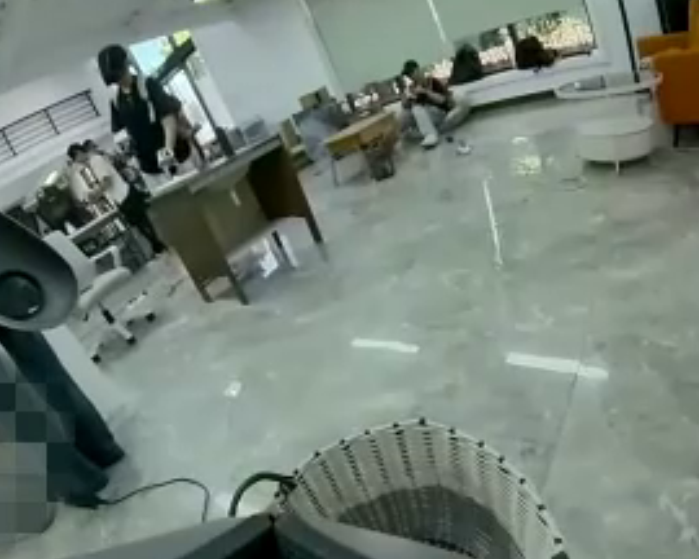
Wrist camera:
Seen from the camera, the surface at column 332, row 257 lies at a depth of 2.30 m.
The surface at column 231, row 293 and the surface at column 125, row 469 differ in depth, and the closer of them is the surface at column 125, row 469.
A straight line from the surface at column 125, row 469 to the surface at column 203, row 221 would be 1.27 m long.
